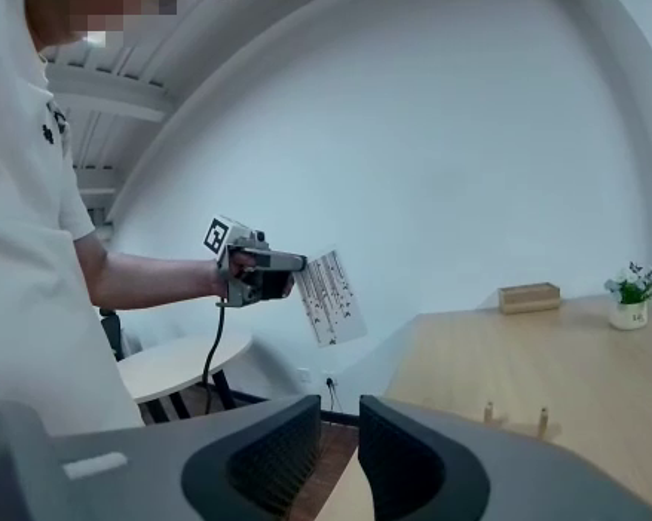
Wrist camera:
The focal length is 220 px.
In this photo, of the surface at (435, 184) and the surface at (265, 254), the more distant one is the surface at (435, 184).
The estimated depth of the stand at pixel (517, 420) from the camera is 24.0 cm.
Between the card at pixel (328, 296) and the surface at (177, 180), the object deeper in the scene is the surface at (177, 180).
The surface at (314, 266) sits 33.4 cm from the camera.
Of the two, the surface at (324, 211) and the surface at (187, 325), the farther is the surface at (187, 325).
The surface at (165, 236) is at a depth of 181.8 cm.
